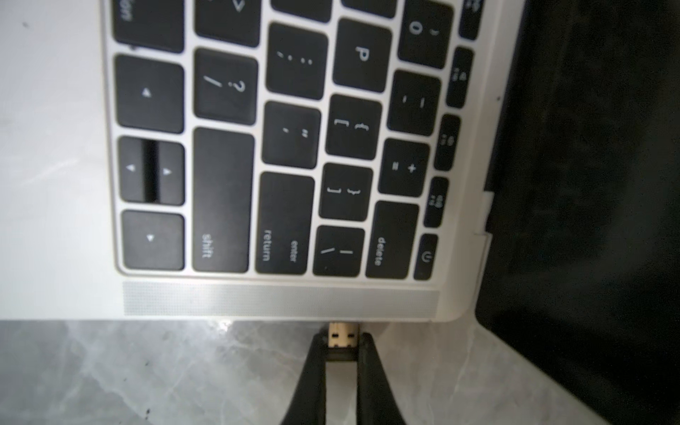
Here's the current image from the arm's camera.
Which is at a greater distance from the camera, the laptop at pixel (x=55, y=183) or the wireless mouse receiver at pixel (x=344, y=333)?
=> the wireless mouse receiver
What's the distance from my viewpoint to the spot at (x=149, y=151)?
=> approximately 6.3 centimetres
What's the z-distance of the spot at (x=503, y=191) from the camera?
=> approximately 8.3 centimetres
In terms of distance from the camera, does the spot at (x=312, y=15) exceed the spot at (x=197, y=407)? Answer yes or no.
=> no
